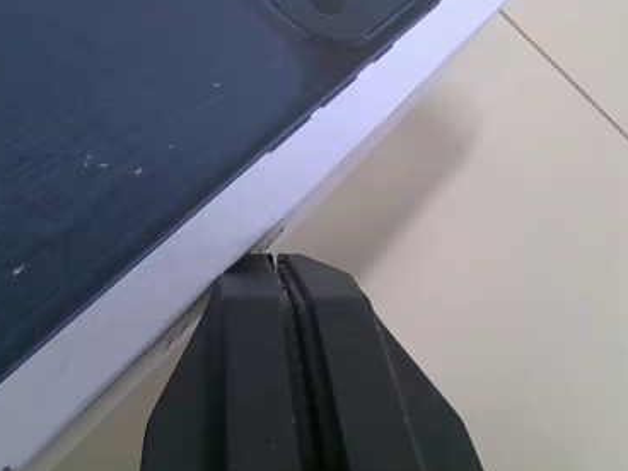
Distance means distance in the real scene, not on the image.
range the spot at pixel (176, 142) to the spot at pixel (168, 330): 0.028 meters.
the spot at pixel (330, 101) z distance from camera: 0.114 meters.
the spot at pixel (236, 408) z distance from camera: 0.063 meters.
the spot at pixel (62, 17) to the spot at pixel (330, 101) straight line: 0.045 meters.
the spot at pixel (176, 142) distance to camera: 0.099 meters.
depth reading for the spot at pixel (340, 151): 0.110 meters.
